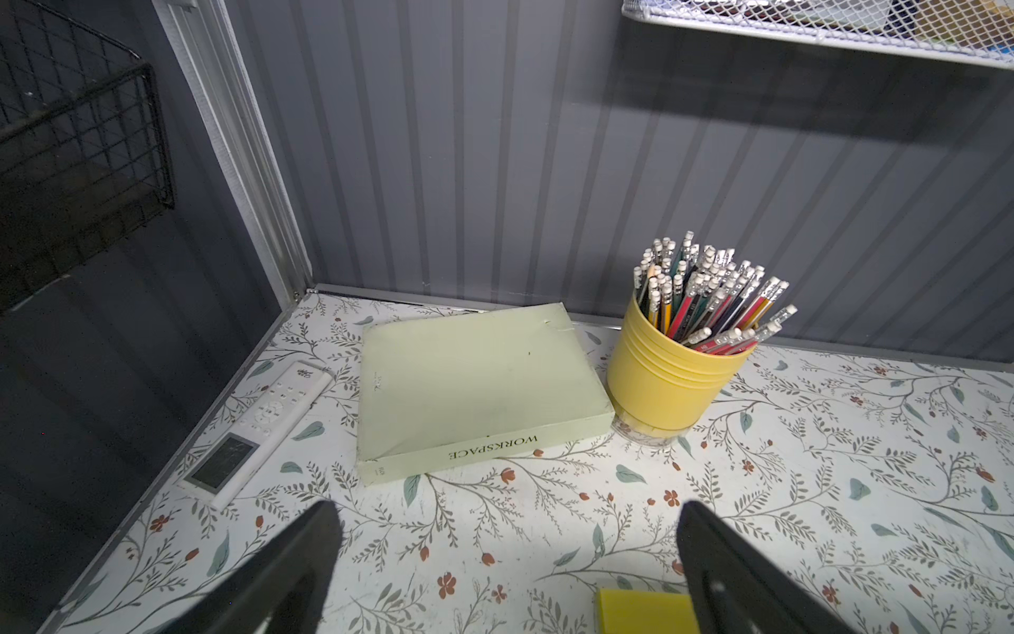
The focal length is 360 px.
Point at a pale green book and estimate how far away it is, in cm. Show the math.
Pixel: (480, 386)
Edge pixels: (359, 408), (587, 360)
Apparent size = sqrt((587 - 359)^2 + (408 - 360)^2) = 233 px
Physical size: about 26.4 cm
Distance = focal length * physical size / apparent size = 360 * 26.4 / 233 = 40.8 cm
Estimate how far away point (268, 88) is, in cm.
42.2
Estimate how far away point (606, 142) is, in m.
0.431
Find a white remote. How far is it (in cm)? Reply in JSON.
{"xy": [230, 463], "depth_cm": 34.4}
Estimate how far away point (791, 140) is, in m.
0.411
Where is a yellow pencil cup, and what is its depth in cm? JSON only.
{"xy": [663, 379], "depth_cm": 33.4}
